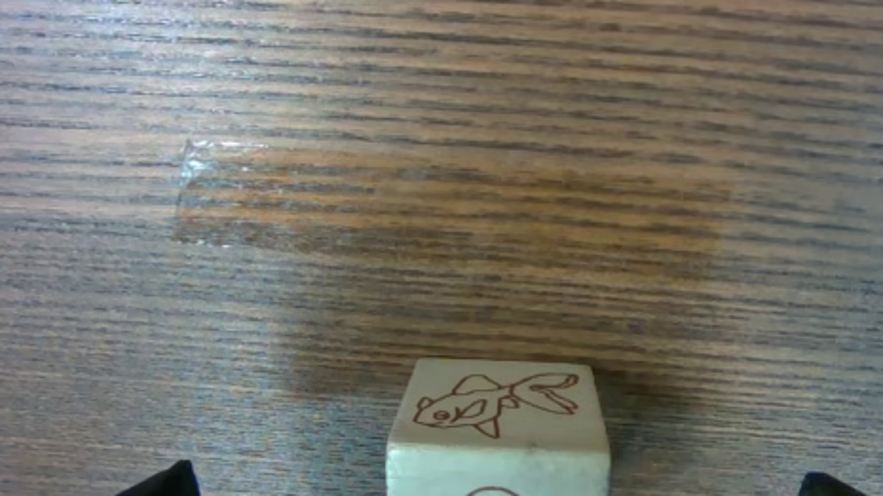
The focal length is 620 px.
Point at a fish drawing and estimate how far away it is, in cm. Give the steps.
Position in the image: (477, 400)
Edges: (418, 408), (574, 404)
Span in the image = sqrt((574 - 418)^2 + (408 - 404)^2) = 156 px
Actual span: about 2.4 cm
Depth = focal length * actual span / span in the image = 620 * 2.4 / 156 = 9.5 cm
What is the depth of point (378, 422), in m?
0.115
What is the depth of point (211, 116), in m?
0.101
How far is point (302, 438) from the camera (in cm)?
11.7
